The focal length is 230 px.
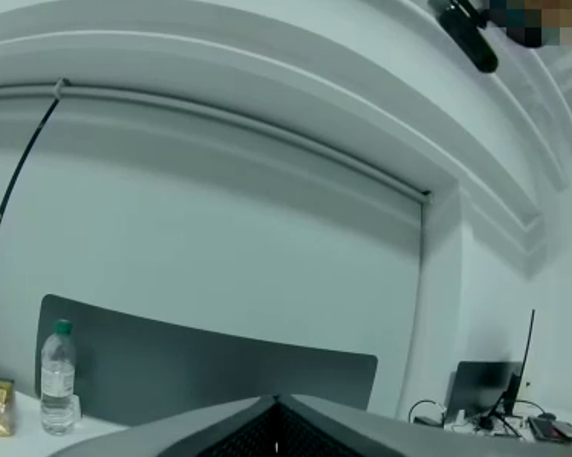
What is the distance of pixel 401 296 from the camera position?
940 mm

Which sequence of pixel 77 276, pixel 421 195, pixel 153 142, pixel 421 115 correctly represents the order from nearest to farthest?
1. pixel 77 276
2. pixel 153 142
3. pixel 421 115
4. pixel 421 195

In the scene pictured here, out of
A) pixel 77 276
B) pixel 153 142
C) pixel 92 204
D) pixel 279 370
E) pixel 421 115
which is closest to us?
pixel 279 370

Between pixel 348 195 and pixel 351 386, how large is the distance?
2.456 ft

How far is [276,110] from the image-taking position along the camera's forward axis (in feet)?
2.933

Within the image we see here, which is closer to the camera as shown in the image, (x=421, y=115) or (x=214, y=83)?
(x=214, y=83)

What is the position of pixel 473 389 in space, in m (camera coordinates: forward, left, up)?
(0.623, -0.773, -0.596)

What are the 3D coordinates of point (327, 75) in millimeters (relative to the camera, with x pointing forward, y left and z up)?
(898, -166, 635)

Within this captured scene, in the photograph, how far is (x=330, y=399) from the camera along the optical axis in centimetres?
44.8

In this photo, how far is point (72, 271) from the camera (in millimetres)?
576

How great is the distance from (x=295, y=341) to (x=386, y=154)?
2.866 ft

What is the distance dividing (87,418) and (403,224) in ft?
4.337

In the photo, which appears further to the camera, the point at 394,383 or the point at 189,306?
the point at 394,383

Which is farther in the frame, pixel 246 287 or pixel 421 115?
pixel 421 115

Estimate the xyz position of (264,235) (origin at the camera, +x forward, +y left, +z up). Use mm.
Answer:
(820, 76, -23)

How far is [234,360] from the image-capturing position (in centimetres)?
41.2

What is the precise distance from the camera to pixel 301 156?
97.3 cm

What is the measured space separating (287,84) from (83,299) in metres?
0.984

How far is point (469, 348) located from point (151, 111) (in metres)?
1.711

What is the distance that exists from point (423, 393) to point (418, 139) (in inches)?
42.76

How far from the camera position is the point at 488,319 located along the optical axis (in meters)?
0.904

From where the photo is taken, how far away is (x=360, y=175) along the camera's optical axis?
41.34 inches

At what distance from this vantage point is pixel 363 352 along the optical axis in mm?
806
